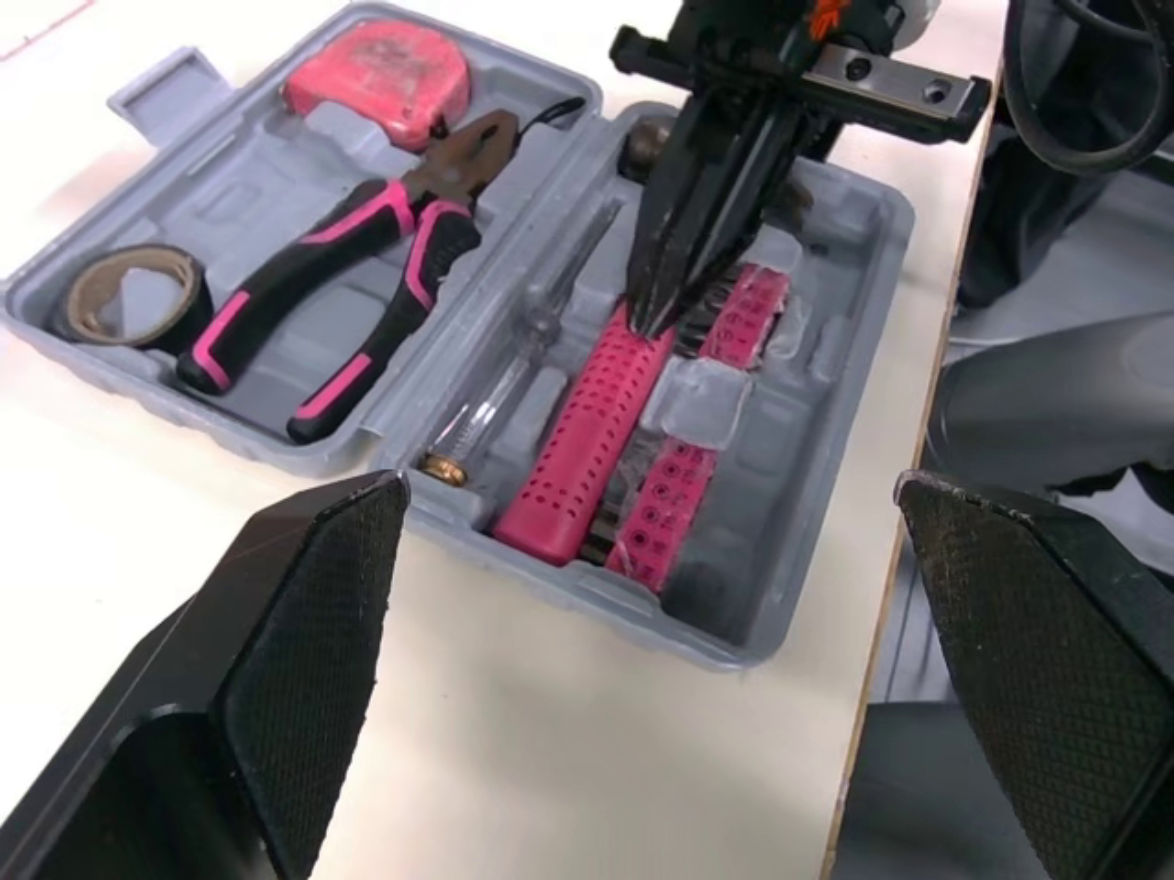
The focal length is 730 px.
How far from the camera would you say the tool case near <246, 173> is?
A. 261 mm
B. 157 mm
A.
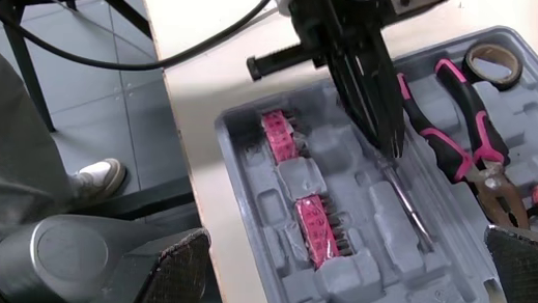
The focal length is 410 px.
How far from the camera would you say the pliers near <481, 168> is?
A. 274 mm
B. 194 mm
A.
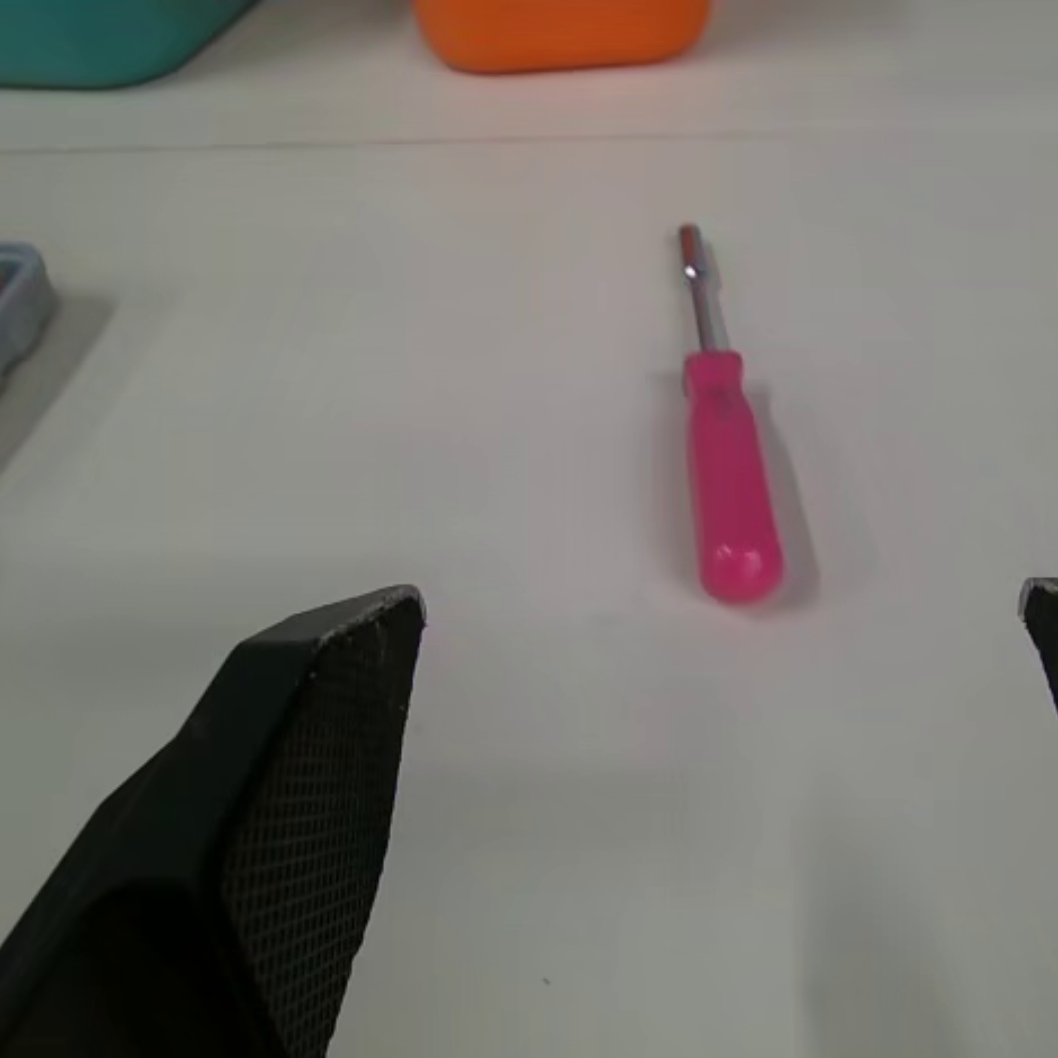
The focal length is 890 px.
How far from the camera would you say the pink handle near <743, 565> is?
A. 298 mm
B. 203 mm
B.
